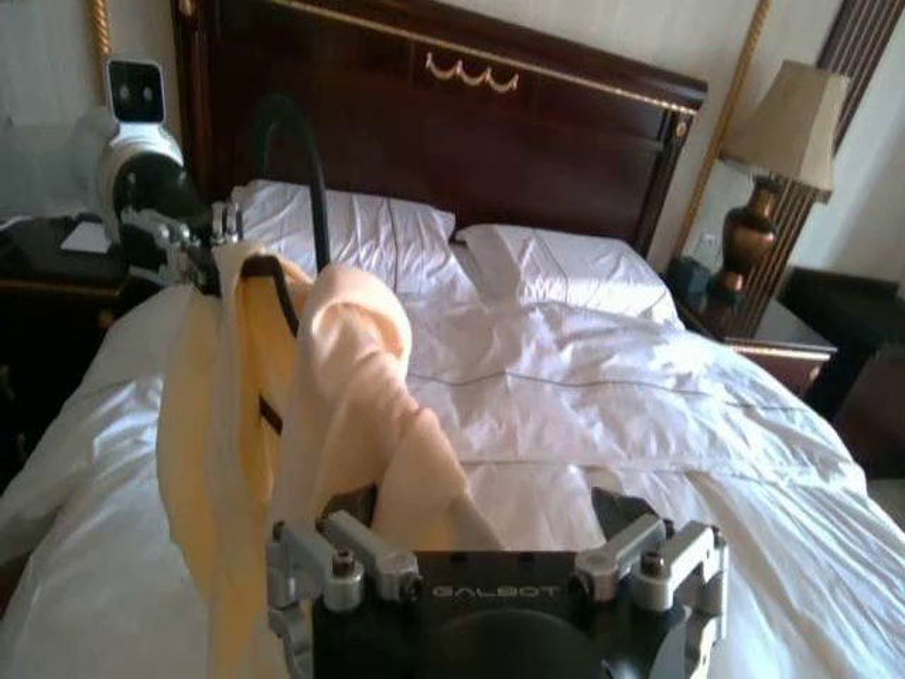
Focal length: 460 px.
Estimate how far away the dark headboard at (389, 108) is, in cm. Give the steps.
True size ≈ 188.6 cm
Endpoints: (180, 82), (681, 145)
Size in pixels = √((681 − 180)² + (145 − 82)²) = 505 px
Depth = focal length × true size ÷ size in pixels = 460 × 188.6 ÷ 505 = 171.8 cm
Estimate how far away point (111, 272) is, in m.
1.195
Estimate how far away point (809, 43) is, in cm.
194.9
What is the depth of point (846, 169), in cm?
227.0
